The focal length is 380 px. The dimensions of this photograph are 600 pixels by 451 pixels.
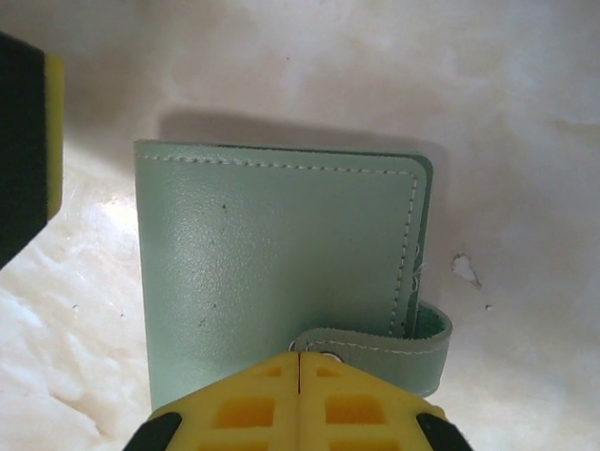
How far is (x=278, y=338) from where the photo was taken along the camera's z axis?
3.98 inches

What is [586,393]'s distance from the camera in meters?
0.113

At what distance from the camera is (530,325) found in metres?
0.110

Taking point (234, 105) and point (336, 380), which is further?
point (234, 105)

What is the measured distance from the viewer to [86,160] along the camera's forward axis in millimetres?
111

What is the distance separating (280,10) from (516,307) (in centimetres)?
10.5

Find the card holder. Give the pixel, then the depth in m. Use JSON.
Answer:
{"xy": [270, 255], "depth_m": 0.096}

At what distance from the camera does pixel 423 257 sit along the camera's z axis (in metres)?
0.098

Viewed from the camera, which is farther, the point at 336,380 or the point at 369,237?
the point at 369,237

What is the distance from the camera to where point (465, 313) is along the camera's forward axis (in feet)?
0.364

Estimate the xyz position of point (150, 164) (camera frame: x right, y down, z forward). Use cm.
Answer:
(-3.7, -1.5, 9.4)

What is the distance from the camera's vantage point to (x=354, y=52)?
3.81 inches

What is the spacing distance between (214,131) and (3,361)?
0.376ft

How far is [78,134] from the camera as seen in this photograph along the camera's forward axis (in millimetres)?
109

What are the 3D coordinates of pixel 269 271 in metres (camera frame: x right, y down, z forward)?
(-0.008, 0.012, 0.097)

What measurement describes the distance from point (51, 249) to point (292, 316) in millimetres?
82

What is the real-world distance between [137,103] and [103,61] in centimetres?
1.4
